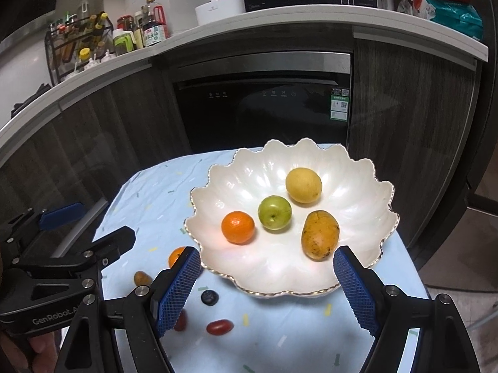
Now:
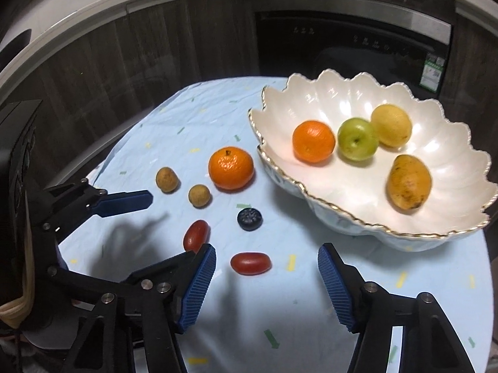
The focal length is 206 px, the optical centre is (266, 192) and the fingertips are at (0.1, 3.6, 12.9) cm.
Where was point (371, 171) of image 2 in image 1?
[290, 233]
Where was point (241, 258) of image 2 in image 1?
[212, 325]
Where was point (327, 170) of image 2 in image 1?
[255, 245]
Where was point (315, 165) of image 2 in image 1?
[244, 244]
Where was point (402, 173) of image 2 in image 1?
[308, 235]
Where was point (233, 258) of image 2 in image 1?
[207, 327]
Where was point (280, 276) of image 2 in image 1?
[241, 330]
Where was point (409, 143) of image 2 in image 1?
[321, 194]
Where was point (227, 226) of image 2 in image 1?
[196, 306]
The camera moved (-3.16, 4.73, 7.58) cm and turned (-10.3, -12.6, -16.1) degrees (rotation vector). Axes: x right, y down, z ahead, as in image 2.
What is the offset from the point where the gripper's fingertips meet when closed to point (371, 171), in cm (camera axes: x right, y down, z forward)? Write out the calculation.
In image 1: (290, 233)
Lens distortion: too large to triangulate
Estimated depth ≈ 20.6 cm
Right of the camera ≈ 11.6 cm
Down from the camera ≈ -2.3 cm
Offset = (right, down, depth) - fingertips = (11.6, -2.3, 20.6) - (0.1, 3.6, 12.9) = (11.5, -5.9, 7.7) cm
If I closed now, would that point be between the fingertips? no
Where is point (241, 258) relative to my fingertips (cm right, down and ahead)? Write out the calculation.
In image 1: (212, 325)
Lens distortion: too large to triangulate
Estimated depth ≈ 15.0 cm
Right of the camera ≈ -1.9 cm
Down from the camera ≈ 5.0 cm
Offset = (right, down, depth) - fingertips = (-1.9, 5.0, 15.0) - (0.1, 3.6, 12.9) = (-2.0, 1.4, 2.1) cm
If I closed now, would that point be between the fingertips? no
